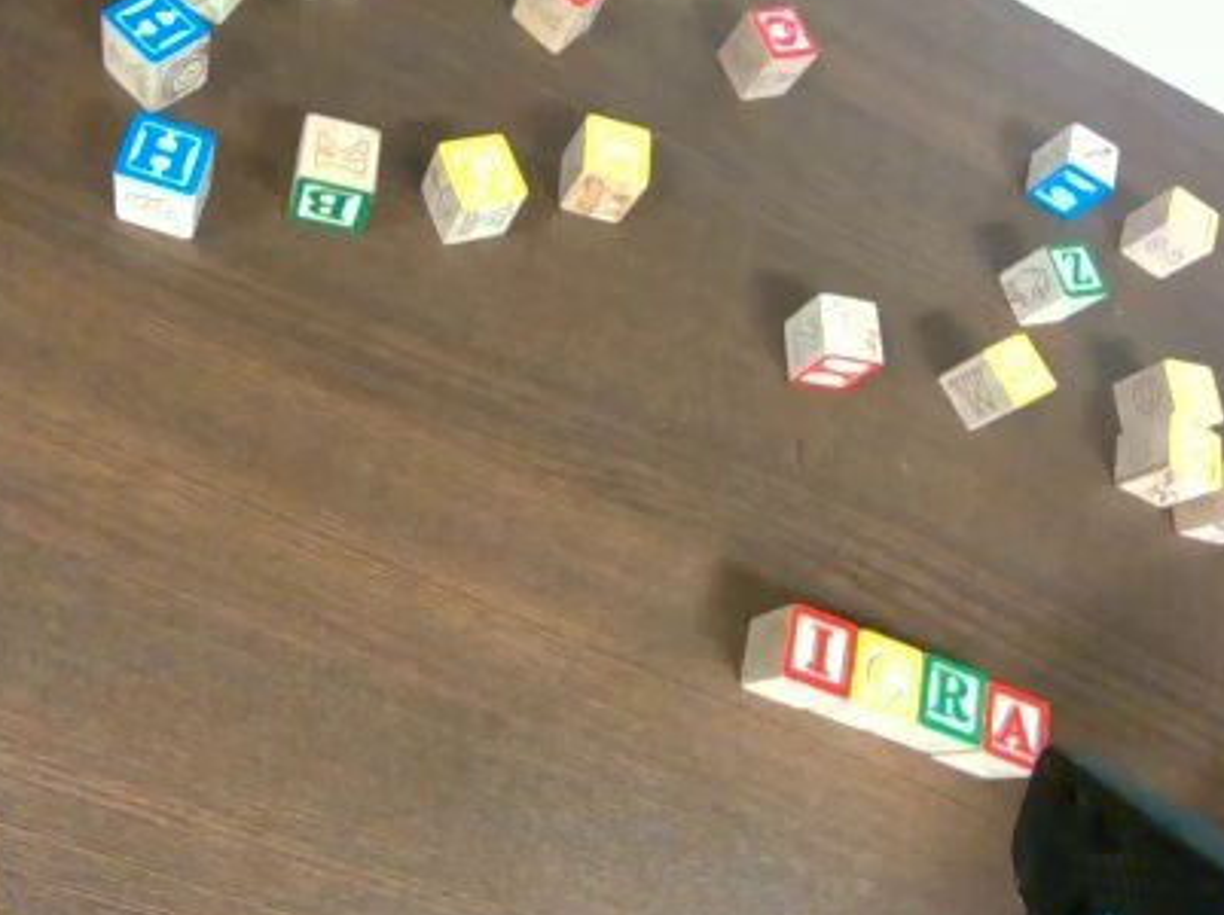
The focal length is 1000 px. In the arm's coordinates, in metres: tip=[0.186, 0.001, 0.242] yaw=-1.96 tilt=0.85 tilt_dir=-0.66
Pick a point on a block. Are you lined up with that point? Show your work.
Block: at (151, 28)
Going straight down, the gripper lands at: (240, 834)
Error right in the image: about -0.060 m
Error up in the image: about 0.290 m
Image right, in the arm's axes = (cos(yaw), sin(yaw)) = (cos(-1.96), sin(-1.96)) = (-0.379, -0.925)
Image up, in the arm's axes = (-sin(yaw), cos(yaw)) = (0.925, -0.379)
Move = error right * image right + error up * image up = -0.060 * (-0.379, -0.925) + 0.290 * (0.925, -0.379) = (0.291, -0.054) m
New position = tip + move = (0.186, 0.001) + (0.291, -0.054) = (0.477, -0.053) m
Distance to move = sqrt(0.291^2 + (-0.054)^2) = 0.296 m
Lined up (within 0.02 m)? 0.296 >= 0.02, so no
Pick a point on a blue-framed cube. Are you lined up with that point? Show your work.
Blue-framed cube: at (166, 166)
Going straight down, the gripper lands at: (240, 834)
Error right in the image: about -0.048 m
Error up in the image: about 0.230 m
Image right, in the arm's axes = (cos(yaw), sin(yaw)) = (cos(-1.96), sin(-1.96)) = (-0.379, -0.925)
Image up, in the arm's axes = (-sin(yaw), cos(yaw)) = (0.925, -0.379)
Move = error right * image right + error up * image up = -0.048 * (-0.379, -0.925) + 0.230 * (0.925, -0.379) = (0.231, -0.043) m
New position = tip + move = (0.186, 0.001) + (0.231, -0.043) = (0.417, -0.042) m
Distance to move = sqrt(0.231^2 + (-0.043)^2) = 0.235 m
Lined up (within 0.02 m)? 0.235 >= 0.02, so no
